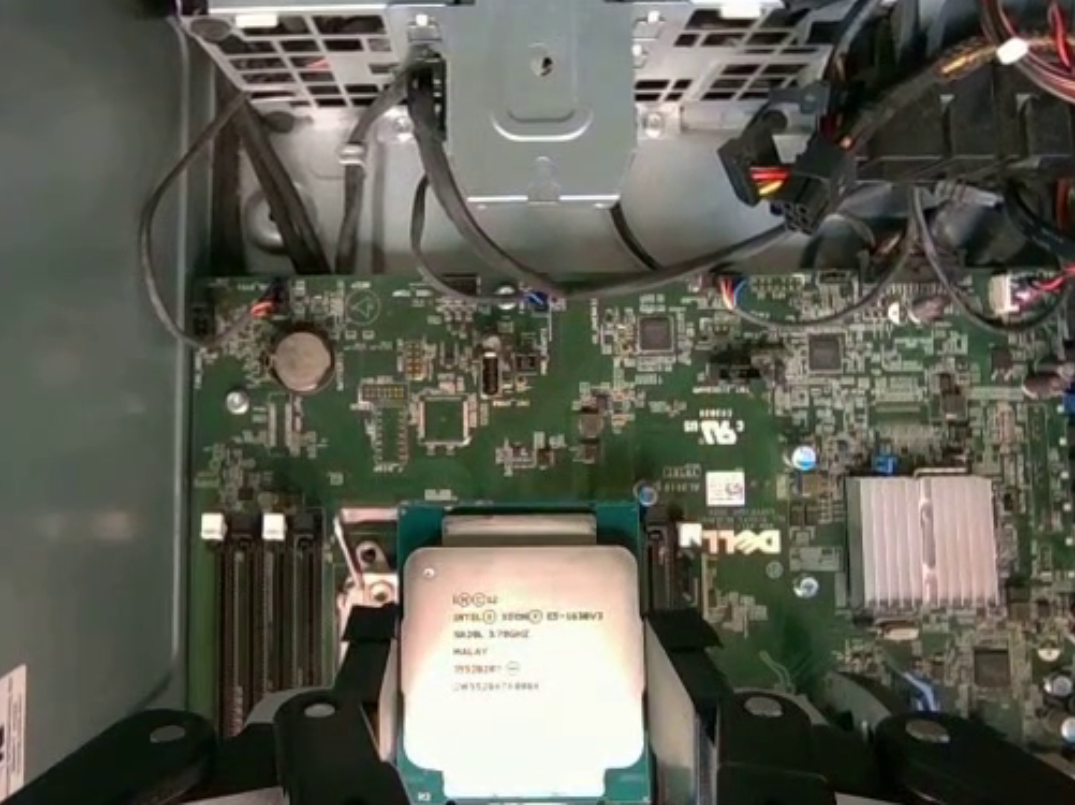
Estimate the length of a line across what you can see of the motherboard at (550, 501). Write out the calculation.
Physical size: about 30.2 cm
Opposite edges: (194, 491), (1073, 518)
Size in the image = sqrt((1073 - 194)^2 + (518 - 491)^2) = 879 px
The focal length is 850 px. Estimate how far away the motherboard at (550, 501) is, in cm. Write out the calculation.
Distance = focal length * physical size / size in the image = 850 * 30.2 / 879 = 29.2 cm
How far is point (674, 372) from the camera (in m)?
0.294
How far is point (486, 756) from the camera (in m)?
0.145
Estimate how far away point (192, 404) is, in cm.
29.8
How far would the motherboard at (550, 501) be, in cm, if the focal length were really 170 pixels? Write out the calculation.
Distance = focal length * physical size / size in the image = 170 * 30.2 / 879 = 5.8 cm
